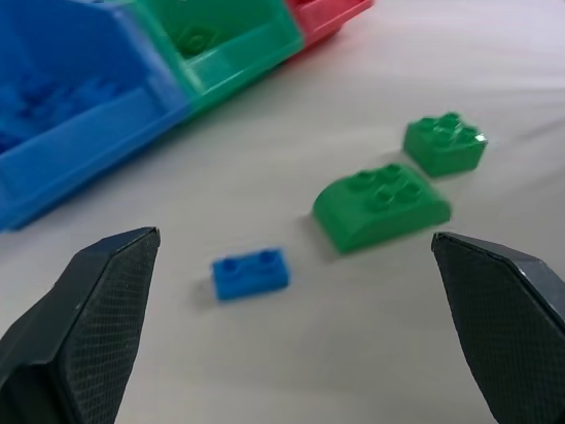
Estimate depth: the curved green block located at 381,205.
Approximately 18.4 cm.
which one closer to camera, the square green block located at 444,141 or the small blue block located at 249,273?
The small blue block.
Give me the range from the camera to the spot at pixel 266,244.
Approximately 19.1 cm.
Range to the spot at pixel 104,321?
Approximately 6.8 cm.
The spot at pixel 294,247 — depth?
Approximately 19.0 cm.
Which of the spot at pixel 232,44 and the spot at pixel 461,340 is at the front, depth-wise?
The spot at pixel 461,340.
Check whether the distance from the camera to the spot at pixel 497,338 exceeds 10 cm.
No.
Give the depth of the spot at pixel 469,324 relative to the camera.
Approximately 8.7 cm.
